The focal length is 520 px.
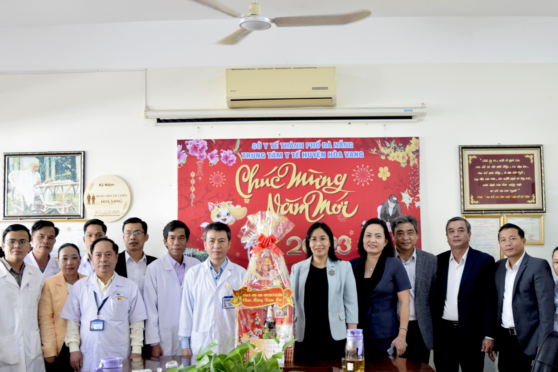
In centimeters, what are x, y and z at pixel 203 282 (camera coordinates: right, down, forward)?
(-48, 61, 331)

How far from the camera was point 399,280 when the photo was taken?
3.38m

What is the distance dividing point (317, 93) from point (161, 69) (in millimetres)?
1406

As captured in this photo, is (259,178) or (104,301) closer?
(104,301)

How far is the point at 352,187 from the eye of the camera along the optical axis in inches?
175

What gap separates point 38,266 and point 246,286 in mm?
1968

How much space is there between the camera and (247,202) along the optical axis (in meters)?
4.49

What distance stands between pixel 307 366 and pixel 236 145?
7.69ft

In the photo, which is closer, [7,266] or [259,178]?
[7,266]

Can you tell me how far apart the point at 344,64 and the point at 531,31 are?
1659 millimetres

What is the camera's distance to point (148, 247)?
451 cm

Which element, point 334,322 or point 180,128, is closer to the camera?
point 334,322

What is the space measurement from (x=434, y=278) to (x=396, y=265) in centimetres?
52

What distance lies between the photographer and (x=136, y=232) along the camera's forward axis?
3998 millimetres

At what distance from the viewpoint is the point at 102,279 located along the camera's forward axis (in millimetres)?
3284

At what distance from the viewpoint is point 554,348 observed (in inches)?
102

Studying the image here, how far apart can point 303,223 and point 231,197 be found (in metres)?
0.66

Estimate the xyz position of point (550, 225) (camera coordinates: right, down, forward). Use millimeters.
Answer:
(2298, 330, 4323)

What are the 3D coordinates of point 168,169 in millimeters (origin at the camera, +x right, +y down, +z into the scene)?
(-951, -138, 4577)

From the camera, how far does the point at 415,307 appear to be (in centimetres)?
369

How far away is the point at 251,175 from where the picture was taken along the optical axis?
14.8 ft
